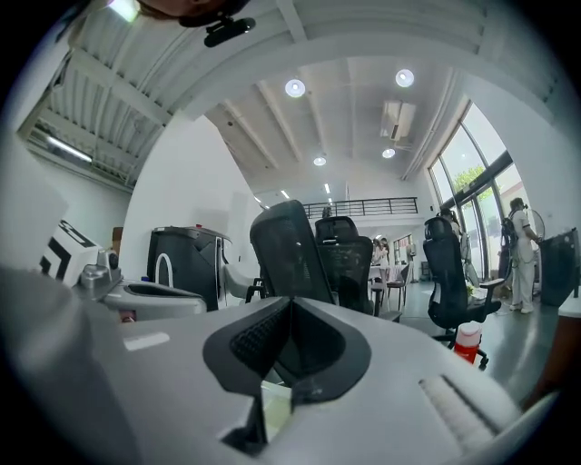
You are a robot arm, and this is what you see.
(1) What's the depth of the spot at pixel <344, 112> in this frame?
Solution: 3.72 m.
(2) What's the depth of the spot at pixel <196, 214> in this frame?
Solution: 2.08 m.
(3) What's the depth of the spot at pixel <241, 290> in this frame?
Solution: 0.98 m.
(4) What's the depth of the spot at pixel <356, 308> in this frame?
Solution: 0.79 m.
